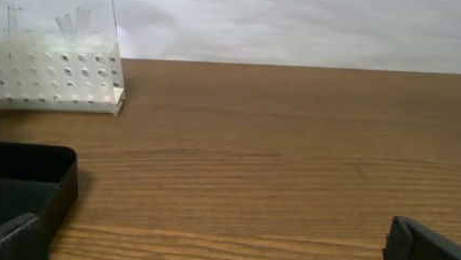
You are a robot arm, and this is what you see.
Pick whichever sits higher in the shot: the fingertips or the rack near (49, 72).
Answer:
The rack near (49, 72)
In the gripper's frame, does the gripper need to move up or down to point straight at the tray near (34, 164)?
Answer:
Down
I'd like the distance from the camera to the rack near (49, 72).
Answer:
44.9 centimetres
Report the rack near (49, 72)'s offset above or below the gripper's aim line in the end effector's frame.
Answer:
7.6 centimetres down
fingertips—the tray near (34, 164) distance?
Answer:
30.3 centimetres
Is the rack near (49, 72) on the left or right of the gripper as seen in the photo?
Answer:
Left
